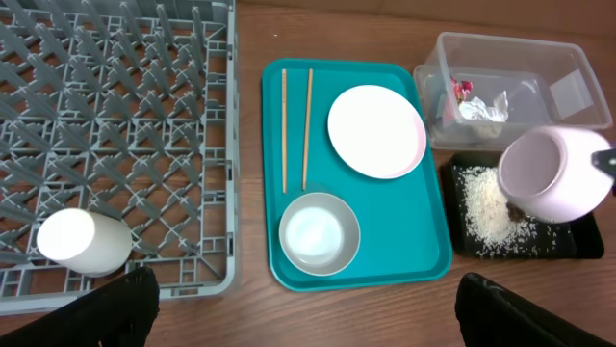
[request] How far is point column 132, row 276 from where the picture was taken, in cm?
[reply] 8.4 cm
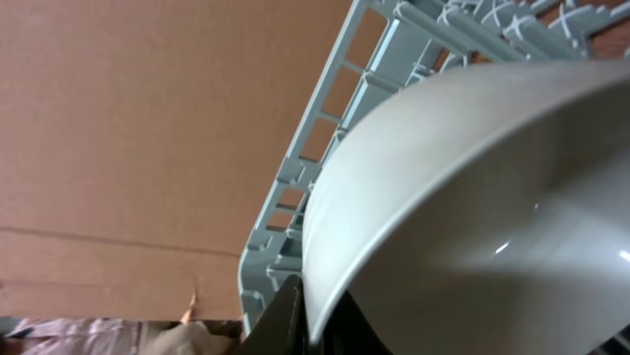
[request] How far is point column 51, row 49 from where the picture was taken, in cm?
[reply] 30.5 cm
